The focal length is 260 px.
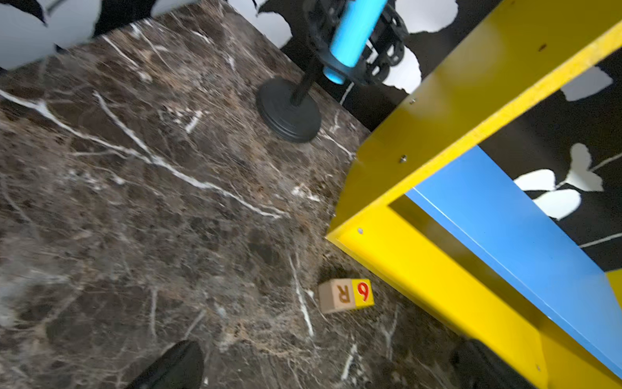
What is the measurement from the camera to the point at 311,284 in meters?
0.31

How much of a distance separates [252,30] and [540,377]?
0.76 meters

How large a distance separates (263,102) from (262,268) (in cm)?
22.3

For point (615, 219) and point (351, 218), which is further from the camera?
point (615, 219)

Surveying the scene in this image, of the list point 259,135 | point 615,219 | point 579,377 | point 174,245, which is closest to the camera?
point 174,245

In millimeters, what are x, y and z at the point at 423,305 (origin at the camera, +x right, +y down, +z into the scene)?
(172, 159, 390)

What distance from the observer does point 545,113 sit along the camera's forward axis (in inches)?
17.08

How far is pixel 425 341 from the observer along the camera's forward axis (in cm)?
35.6

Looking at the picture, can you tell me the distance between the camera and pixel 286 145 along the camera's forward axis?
1.282 ft

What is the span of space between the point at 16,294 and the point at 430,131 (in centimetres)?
34.8

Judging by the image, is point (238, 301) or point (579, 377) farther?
point (579, 377)

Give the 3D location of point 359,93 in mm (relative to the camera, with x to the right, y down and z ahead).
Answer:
(98, -188, 529)

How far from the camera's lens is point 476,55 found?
10.21 inches

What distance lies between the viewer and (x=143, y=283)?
23.2 centimetres

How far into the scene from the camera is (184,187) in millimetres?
288

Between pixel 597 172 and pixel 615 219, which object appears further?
pixel 615 219

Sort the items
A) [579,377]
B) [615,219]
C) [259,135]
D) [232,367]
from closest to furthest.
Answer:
[232,367]
[259,135]
[579,377]
[615,219]

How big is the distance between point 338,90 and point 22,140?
0.44m

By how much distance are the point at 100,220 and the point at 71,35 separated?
0.743 feet

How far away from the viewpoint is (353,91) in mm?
532

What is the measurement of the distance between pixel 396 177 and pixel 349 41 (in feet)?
0.43

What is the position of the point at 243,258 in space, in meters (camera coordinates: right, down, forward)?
(-0.070, 0.064, 0.284)

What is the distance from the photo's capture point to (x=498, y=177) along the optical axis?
1.278ft
